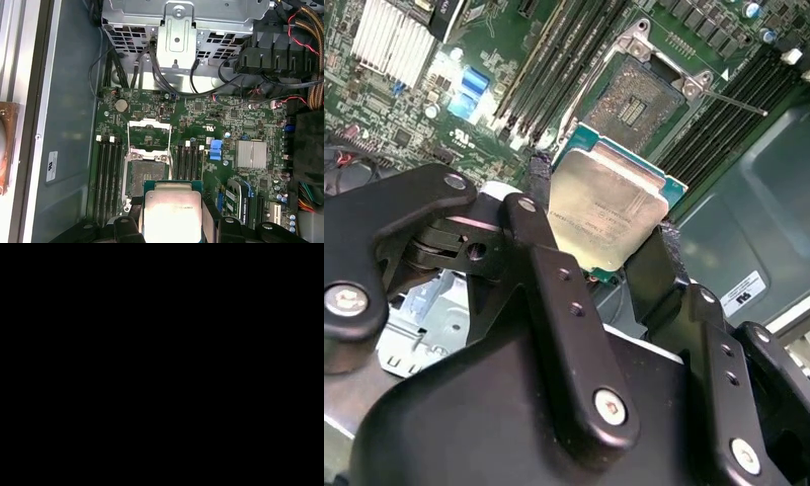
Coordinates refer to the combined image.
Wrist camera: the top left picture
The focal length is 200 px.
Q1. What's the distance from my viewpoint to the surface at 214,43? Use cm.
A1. 28.5 centimeters.

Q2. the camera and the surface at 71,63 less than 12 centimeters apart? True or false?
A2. False.

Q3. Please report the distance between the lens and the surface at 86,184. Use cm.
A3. 30.7 centimeters.

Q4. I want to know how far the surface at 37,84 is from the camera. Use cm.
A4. 17.5 centimeters.

